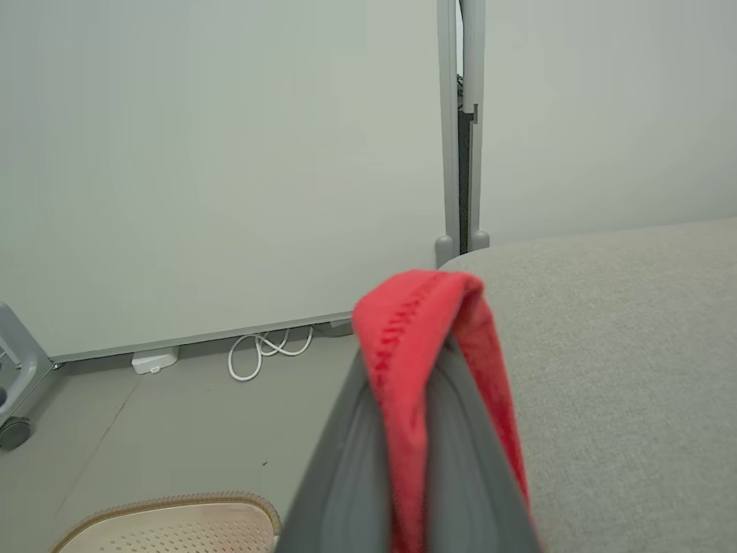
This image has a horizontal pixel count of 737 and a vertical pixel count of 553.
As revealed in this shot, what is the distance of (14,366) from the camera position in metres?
1.039

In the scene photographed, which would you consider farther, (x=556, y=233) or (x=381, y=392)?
(x=556, y=233)

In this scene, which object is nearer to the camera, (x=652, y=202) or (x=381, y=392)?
(x=381, y=392)

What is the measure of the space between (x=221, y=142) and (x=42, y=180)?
1.070ft

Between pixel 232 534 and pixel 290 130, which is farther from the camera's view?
pixel 290 130

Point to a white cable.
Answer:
(262,345)

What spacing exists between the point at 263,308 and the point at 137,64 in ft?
1.629

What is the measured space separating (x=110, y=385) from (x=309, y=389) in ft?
1.570

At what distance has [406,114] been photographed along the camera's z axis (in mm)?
658

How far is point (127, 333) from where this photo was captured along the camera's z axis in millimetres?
889

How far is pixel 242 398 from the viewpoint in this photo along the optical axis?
2.700 feet

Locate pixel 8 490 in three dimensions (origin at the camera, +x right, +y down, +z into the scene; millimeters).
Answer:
(-662, 393, 718)

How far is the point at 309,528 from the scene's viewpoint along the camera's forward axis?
0.052m

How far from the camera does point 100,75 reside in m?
0.614

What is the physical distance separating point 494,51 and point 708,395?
59.1 centimetres

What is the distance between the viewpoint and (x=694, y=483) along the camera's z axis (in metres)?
0.209

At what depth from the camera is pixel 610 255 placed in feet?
1.416

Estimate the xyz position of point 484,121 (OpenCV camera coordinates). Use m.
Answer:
(0.211, -0.286, 0.666)
